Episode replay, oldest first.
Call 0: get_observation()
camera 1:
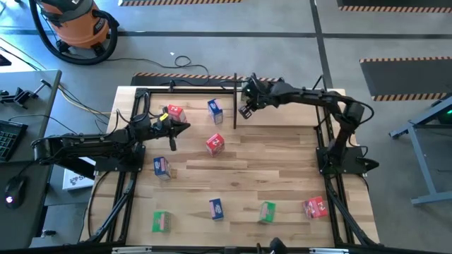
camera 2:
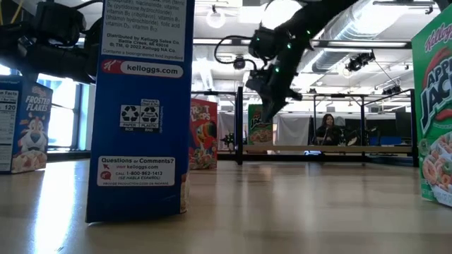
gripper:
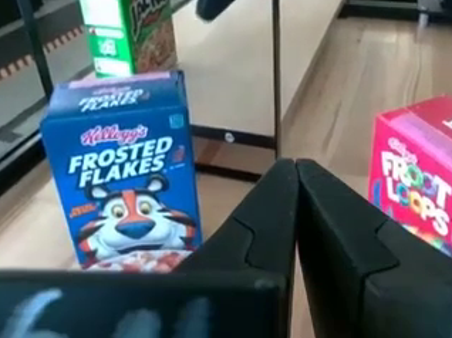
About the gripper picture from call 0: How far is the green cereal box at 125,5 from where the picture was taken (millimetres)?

372 millimeters

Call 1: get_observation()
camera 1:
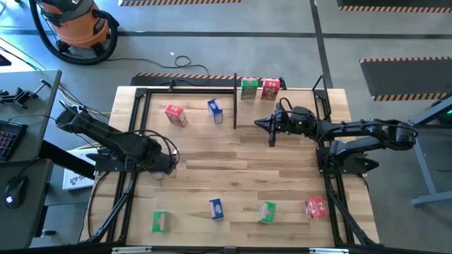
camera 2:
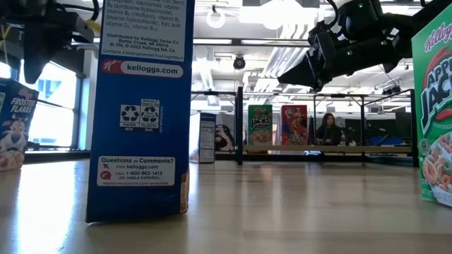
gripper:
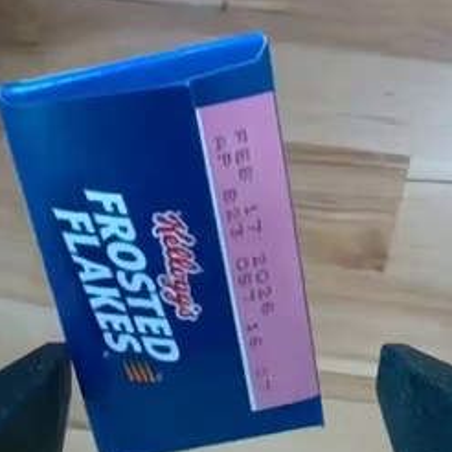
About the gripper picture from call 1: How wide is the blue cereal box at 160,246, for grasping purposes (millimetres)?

39 millimeters

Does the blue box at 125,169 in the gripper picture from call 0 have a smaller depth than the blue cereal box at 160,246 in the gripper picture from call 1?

no

